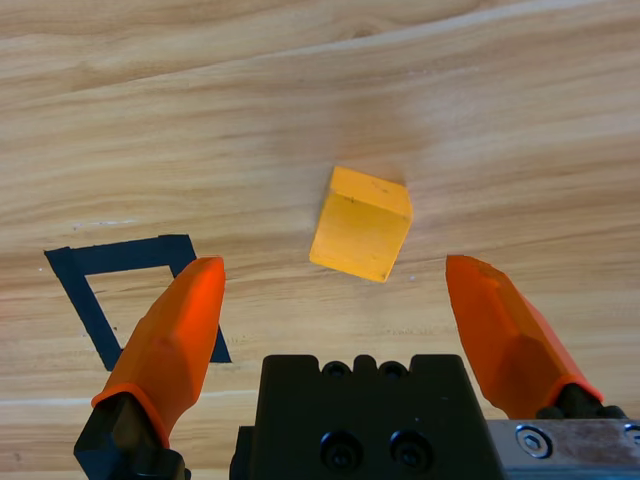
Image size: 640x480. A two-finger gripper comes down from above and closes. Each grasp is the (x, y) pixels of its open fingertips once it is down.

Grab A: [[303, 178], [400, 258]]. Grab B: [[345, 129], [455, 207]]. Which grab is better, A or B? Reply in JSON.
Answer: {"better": "A", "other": "slips"}

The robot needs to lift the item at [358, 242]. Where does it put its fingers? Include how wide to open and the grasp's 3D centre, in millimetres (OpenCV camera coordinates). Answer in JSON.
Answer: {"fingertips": [[302, 196], [415, 230]], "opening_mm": 63, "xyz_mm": [21, -18, 209]}

